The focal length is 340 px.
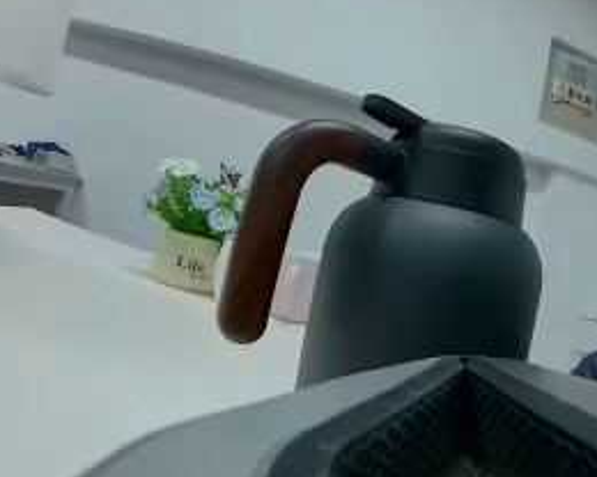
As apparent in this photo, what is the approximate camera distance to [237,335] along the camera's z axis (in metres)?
0.167

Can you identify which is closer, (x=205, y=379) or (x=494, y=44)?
(x=205, y=379)

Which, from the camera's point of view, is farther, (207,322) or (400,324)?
(207,322)

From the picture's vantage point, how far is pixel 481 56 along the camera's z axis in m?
1.471

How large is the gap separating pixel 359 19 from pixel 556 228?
5.141 ft

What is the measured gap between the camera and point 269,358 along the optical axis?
36.2 cm

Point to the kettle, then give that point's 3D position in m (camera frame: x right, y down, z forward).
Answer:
(412, 269), at (0.049, 0.015, 0.150)

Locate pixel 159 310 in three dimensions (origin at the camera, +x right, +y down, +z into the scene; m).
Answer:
(-0.160, 0.082, 0.427)

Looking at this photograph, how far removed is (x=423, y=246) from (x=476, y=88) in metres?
1.743

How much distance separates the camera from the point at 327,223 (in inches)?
67.84

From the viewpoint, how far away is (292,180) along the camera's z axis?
0.529 ft

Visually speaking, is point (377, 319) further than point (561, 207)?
No

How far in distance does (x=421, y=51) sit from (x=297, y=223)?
1.058 meters

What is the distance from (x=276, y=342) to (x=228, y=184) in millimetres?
281

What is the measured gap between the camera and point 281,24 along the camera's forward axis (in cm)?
158.7

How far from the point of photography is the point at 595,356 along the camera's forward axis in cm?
15.5

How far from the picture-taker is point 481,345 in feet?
0.465

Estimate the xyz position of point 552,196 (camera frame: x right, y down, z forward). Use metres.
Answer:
(1.348, -0.209, 1.523)
